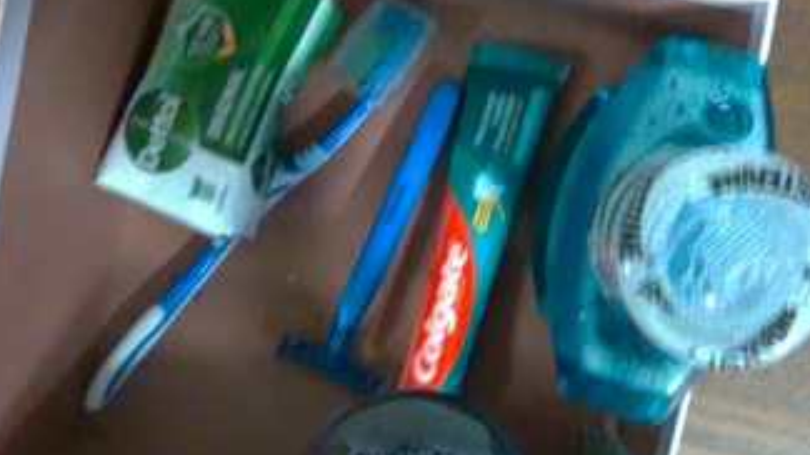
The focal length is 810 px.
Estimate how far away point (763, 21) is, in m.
0.194
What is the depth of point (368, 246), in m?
0.283
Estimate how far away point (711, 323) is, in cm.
11.4
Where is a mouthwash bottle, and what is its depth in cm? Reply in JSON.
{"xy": [686, 236], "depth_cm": 11.4}
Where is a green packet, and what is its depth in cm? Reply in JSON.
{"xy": [253, 18], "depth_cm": 26.2}
